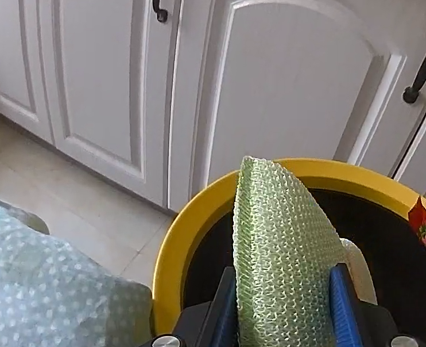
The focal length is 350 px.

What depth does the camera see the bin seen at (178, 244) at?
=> Relative to the camera, the bin seen at (178, 244) sits at a depth of 9.4 inches.
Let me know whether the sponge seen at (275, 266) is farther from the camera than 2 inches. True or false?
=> True.
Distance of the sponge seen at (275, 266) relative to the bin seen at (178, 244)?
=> In the real scene, the bin seen at (178, 244) and the sponge seen at (275, 266) are separated by 5.4 inches, point to point.
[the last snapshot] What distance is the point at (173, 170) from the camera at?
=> Measured from the camera, the point at (173, 170) is 28.4 inches away.
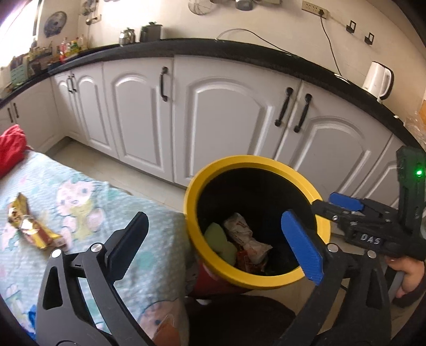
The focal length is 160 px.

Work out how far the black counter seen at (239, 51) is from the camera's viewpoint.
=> From where the picture was taken, the black counter seen at (239, 51) is about 13.7 inches away.
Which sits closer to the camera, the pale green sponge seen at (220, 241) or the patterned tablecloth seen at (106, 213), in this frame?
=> Of the pale green sponge seen at (220, 241) and the patterned tablecloth seen at (106, 213), the one in front from the camera's view is the patterned tablecloth.
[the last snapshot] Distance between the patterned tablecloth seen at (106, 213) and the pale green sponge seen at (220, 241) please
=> The straight-line distance between the patterned tablecloth seen at (106, 213) and the pale green sponge seen at (220, 241) is 11.1 inches.
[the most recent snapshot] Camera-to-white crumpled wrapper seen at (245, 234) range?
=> The depth of the white crumpled wrapper seen at (245, 234) is 15.8 inches.
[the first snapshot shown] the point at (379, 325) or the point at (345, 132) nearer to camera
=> Of the two, the point at (379, 325) and the point at (345, 132), the one nearest the camera is the point at (379, 325).
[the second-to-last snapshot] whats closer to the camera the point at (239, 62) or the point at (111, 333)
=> Comparing how far the point at (239, 62) and the point at (111, 333) are from the camera, the nearer is the point at (111, 333).
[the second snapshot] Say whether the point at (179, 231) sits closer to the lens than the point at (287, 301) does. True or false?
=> True.
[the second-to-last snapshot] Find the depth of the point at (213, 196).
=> Relative to the camera, the point at (213, 196) sits at a depth of 10.8 inches.
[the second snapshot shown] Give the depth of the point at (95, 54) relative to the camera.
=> Relative to the camera, the point at (95, 54) sits at a depth of 17.5 inches.
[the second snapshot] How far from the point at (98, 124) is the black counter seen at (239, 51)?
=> The straight-line distance between the black counter seen at (239, 51) and the point at (98, 124) is 33.0 inches.
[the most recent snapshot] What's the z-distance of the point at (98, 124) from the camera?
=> The depth of the point at (98, 124) is 29.8 inches.
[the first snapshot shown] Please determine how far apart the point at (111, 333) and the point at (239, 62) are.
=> The point at (111, 333) and the point at (239, 62) are 17.5 inches apart.
